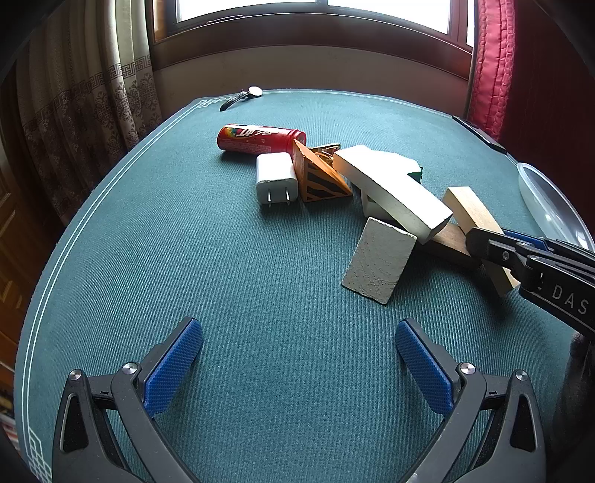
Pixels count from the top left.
estimated depth of the spot at pixel column 187, row 109 - 15 inches
camera depth of the spot at pixel column 146, row 167 - 9 inches
distance camera to the spot at pixel column 296, row 346 - 4 inches
the spot at pixel column 396, row 124 depth from viewpoint - 12 inches
the spot at pixel column 291, row 357 z-depth - 4 inches
nearer to lens (the spot at pixel column 285, row 133 / the spot at pixel column 133, row 350) - the spot at pixel column 133, row 350
